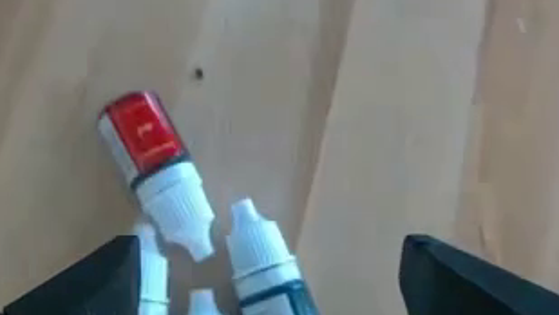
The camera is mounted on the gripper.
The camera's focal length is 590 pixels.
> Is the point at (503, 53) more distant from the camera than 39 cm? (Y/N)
N
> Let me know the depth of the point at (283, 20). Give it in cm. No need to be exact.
19 cm
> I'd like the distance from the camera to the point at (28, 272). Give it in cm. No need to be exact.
16 cm
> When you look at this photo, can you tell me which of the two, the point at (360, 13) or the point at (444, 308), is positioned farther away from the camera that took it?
the point at (360, 13)
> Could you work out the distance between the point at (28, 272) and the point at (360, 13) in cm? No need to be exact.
13 cm
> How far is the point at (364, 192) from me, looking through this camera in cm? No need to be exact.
18 cm
